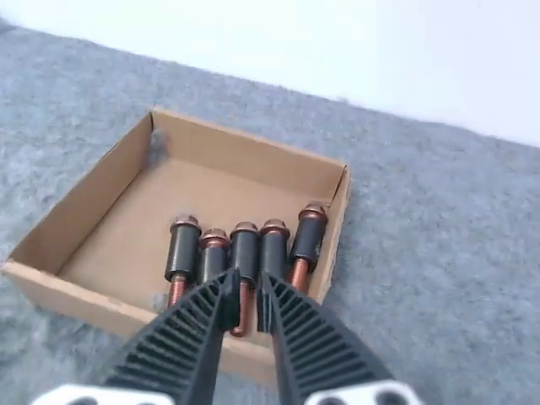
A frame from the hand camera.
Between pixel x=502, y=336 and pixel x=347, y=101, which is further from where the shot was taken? Pixel x=347, y=101.
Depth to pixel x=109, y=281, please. Approx. 9.0 inches.
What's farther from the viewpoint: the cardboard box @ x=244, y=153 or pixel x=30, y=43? Pixel x=30, y=43.
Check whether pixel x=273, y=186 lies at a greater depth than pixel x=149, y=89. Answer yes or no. No.
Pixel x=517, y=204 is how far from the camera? Approx. 12.5 inches.
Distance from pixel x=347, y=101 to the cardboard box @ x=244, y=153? Approx. 6.4 inches.
